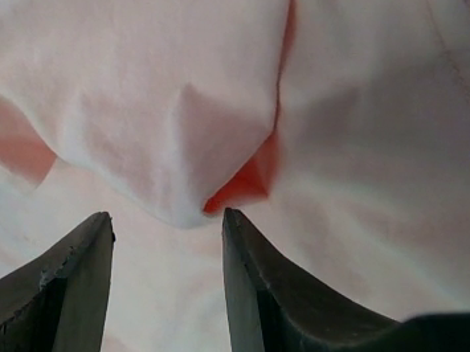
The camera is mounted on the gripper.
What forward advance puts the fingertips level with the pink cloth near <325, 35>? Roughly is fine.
Approx. 0.03 metres.
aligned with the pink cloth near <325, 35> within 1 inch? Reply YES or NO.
NO.
